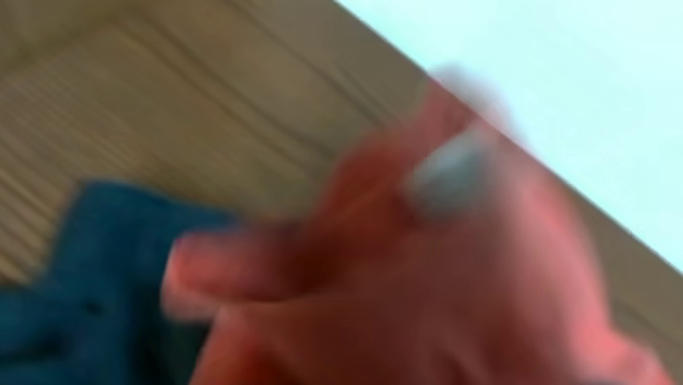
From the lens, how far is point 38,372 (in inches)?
11.39

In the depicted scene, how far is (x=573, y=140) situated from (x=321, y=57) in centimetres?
21.6

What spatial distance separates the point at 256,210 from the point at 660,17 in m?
0.29

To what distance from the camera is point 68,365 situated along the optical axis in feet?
0.96

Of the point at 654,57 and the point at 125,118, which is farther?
the point at 125,118

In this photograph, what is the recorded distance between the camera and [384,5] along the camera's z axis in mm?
482

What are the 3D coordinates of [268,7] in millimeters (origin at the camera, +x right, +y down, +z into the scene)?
(-59, -153, 478)

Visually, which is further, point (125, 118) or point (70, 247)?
point (125, 118)

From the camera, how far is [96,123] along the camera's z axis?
0.38m

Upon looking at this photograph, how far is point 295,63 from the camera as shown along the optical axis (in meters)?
0.45

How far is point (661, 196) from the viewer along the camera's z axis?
39.9cm

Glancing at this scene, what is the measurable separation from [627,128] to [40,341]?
0.39 m

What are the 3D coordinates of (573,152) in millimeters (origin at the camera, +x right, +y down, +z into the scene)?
(189, -33, 434)

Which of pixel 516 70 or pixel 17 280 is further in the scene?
pixel 516 70

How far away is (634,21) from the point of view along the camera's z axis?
34.3 centimetres

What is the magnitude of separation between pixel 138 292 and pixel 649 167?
360mm

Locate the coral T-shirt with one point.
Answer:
[414,372]

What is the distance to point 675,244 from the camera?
41.2cm
